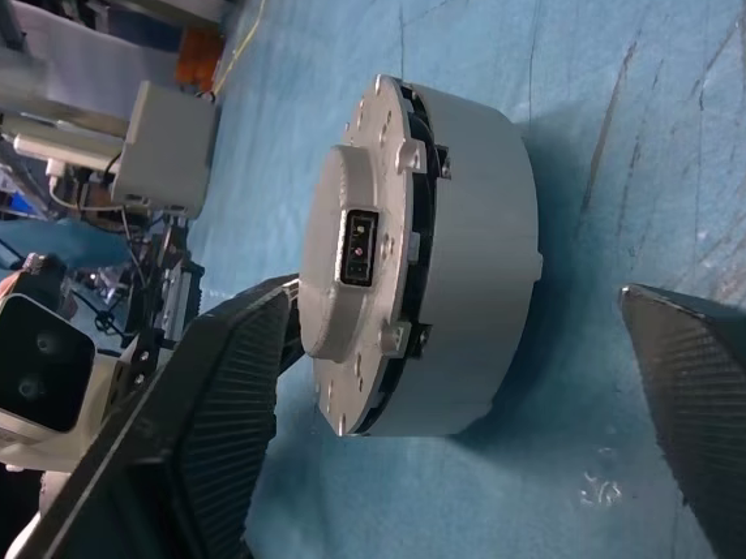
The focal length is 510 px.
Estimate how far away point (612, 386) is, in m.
0.10
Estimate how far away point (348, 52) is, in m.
0.29
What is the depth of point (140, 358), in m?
0.21
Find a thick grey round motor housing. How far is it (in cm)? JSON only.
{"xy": [421, 265], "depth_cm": 9.7}
